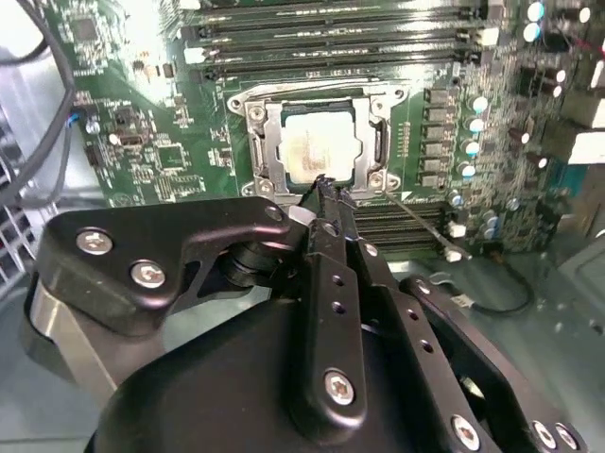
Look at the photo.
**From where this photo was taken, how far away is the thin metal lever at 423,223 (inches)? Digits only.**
10.0

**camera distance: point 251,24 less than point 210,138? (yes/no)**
yes

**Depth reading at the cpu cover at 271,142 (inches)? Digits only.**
8.7

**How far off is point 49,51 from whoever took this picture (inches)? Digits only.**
8.3

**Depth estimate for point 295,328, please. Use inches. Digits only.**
3.1

